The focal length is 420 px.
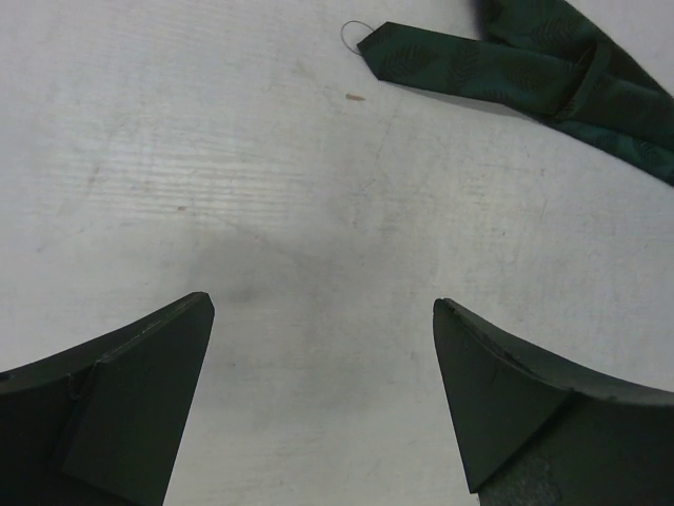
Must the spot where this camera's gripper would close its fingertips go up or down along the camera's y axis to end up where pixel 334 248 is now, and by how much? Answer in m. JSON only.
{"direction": "up", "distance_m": 0.023}

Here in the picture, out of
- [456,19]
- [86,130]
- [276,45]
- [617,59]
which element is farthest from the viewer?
[617,59]

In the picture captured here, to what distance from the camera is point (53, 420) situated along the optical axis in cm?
6.8

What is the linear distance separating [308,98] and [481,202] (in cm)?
13.5

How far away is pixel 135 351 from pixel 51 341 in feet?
0.55

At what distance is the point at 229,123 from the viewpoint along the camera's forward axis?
0.778 feet

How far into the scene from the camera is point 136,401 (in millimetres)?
96

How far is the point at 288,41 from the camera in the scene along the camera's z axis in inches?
9.51

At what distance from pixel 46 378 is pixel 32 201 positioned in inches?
7.30

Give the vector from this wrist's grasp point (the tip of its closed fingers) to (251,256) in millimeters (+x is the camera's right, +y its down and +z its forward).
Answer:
(-45, -18, 97)

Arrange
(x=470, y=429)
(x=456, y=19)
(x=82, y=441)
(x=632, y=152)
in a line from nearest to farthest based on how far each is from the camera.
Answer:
(x=82, y=441) → (x=470, y=429) → (x=456, y=19) → (x=632, y=152)

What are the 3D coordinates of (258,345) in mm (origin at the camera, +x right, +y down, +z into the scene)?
(-46, 53, 252)

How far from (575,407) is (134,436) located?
3.60 inches

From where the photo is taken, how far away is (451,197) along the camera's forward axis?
0.28m

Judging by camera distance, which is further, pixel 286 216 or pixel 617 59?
pixel 617 59

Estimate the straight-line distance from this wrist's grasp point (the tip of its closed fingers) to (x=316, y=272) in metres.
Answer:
0.11

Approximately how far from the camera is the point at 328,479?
272mm

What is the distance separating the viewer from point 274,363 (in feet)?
0.84

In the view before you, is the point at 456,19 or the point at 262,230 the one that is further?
the point at 456,19

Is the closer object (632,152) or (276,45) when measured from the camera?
(276,45)

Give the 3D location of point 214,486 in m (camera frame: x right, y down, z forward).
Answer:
(-0.074, 0.141, 0.253)

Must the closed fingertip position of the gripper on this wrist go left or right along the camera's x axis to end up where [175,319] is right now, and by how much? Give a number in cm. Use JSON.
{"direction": "left", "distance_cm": 4.1}

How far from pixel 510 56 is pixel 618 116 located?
10.1 cm

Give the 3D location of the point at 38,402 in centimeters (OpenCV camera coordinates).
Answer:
(-4.7, 2.3, 6.5)

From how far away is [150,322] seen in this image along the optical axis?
11.2cm

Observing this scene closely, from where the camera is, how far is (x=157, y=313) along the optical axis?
4.74 inches
